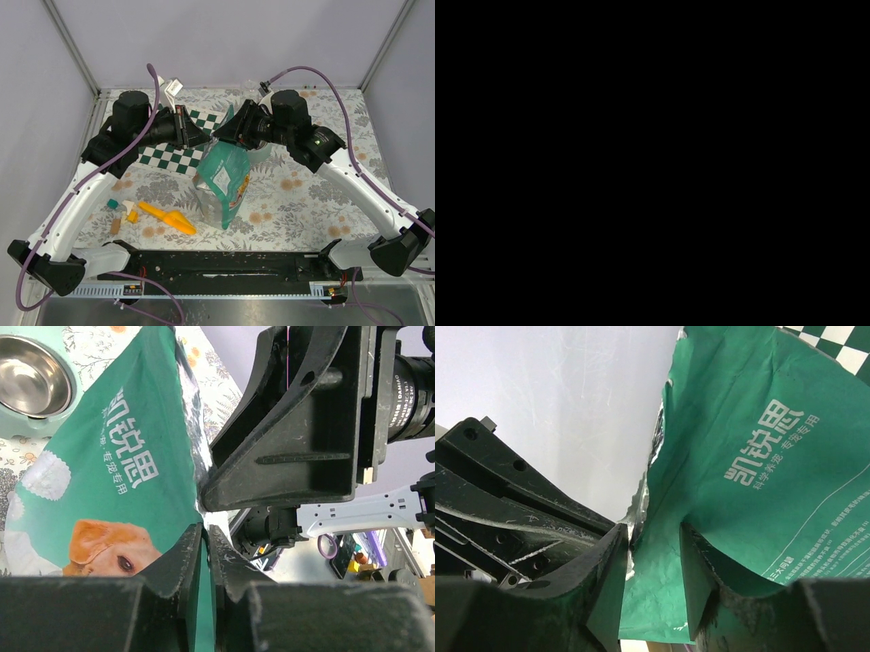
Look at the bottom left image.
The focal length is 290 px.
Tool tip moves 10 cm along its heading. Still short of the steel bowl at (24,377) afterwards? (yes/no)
Yes.
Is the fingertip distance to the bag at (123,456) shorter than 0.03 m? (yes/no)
No.
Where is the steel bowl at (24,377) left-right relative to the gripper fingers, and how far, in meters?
left: 0.27
